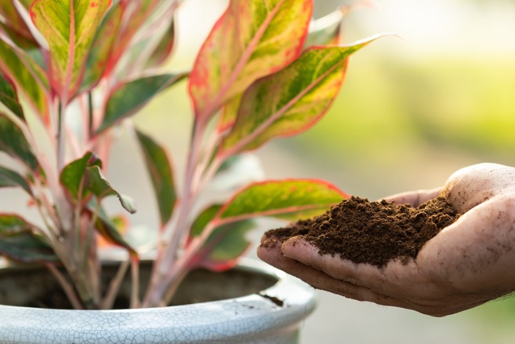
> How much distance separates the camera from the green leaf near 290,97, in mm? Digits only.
630
